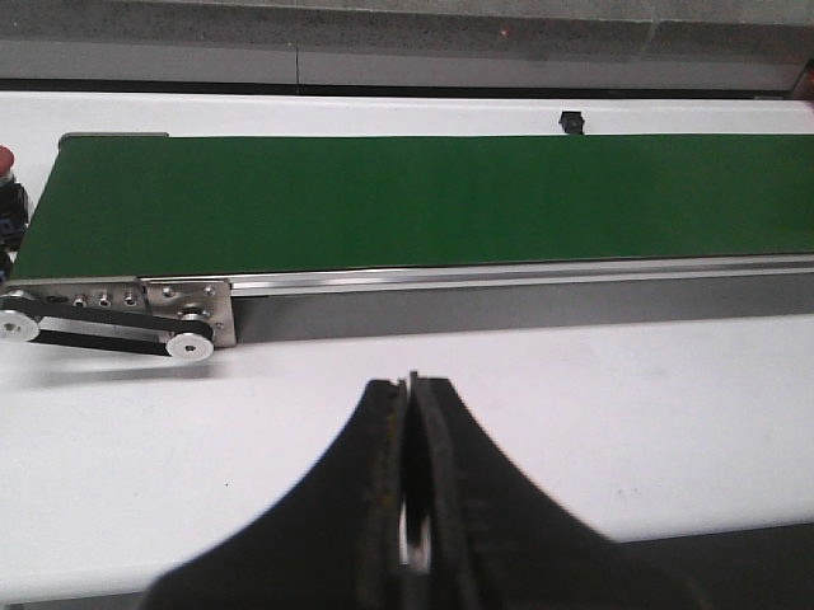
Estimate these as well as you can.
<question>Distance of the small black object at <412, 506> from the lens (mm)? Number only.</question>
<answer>107</answer>
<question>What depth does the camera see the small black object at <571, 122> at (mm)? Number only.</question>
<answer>658</answer>
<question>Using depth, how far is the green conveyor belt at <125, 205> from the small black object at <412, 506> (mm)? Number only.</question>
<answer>385</answer>
